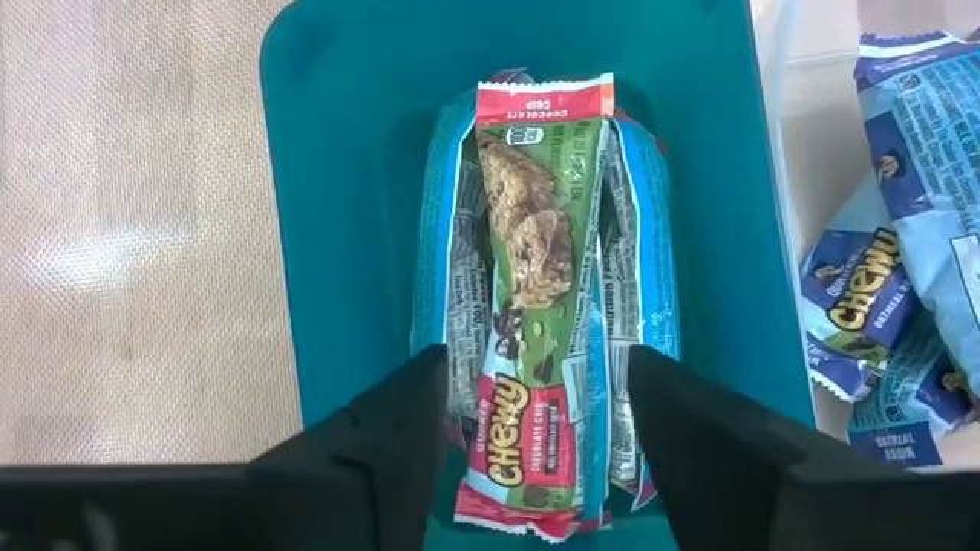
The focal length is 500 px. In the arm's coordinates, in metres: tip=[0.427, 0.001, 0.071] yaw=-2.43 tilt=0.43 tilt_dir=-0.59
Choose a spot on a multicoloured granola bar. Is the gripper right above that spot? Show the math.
Multicoloured granola bar: pixel (529, 291)
Spot straight below the gripper: (542, 348)
Gap right in the picture ≈ -0.004 m
Gap up in the picture ≈ 0.017 m
Picture right, in the arm's axes = (cos(yaw), sin(yaw)) = (cos(-2.43), sin(-2.43)) = (-0.757, -0.653)
Picture up, in the arm's axes = (-sin(yaw), cos(yaw)) = (0.653, -0.757)
Move = gap right × picture right + gap up × picture up = -0.004 × (-0.757, -0.653) + 0.017 × (0.653, -0.757) = (0.014, -0.010) m
Target = tip + move = (0.427, 0.001) + (0.014, -0.010) = (0.441, -0.009) m
Distance to move = √(0.014² + (-0.010)²) = 0.017 m
Lined up (within 0.02 m)? 0.017 < 0.02, so yes
